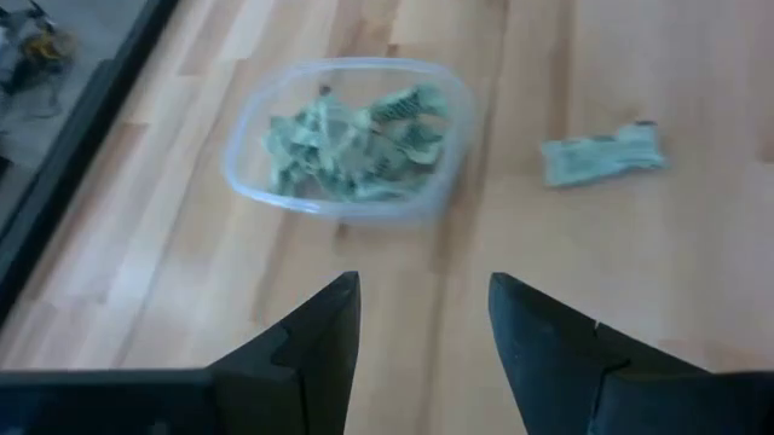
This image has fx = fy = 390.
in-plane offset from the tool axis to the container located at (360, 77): left 3.3 cm; up 5.6 cm
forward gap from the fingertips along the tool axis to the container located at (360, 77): 21.6 cm
